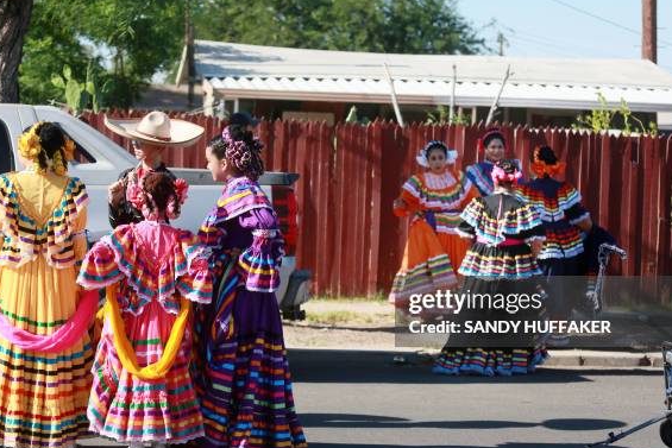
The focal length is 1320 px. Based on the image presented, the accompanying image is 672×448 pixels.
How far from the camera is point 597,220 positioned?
53.3 feet

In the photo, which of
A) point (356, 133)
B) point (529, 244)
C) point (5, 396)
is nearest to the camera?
point (5, 396)

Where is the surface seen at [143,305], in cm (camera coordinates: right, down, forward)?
(-107, 46, 736)

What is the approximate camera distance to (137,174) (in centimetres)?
793

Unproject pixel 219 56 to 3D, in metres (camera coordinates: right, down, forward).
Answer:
(-2.70, -3.89, 30.68)

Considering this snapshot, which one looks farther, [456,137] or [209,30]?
[209,30]

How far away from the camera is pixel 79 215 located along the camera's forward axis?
7610 millimetres

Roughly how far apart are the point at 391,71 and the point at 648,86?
5.71 meters

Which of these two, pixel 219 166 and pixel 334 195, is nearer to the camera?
pixel 219 166

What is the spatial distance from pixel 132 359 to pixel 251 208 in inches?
44.6

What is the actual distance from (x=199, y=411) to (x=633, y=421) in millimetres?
3577

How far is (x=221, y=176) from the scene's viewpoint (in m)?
7.91

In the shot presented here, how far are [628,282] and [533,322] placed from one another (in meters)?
5.14

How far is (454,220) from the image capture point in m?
13.1

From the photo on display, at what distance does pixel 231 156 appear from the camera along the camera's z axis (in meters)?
7.80

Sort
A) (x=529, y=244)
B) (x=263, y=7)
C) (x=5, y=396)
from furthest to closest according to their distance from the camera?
(x=263, y=7)
(x=529, y=244)
(x=5, y=396)

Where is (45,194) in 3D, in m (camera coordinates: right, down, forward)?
(-1.66, -0.17, 7.58)

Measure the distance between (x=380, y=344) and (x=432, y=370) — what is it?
1204 millimetres

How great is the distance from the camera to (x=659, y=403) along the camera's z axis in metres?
10.3

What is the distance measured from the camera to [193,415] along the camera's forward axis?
736cm

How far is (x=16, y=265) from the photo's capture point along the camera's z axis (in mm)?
7482

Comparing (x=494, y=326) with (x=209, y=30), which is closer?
(x=494, y=326)

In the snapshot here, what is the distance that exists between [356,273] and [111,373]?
28.3 ft
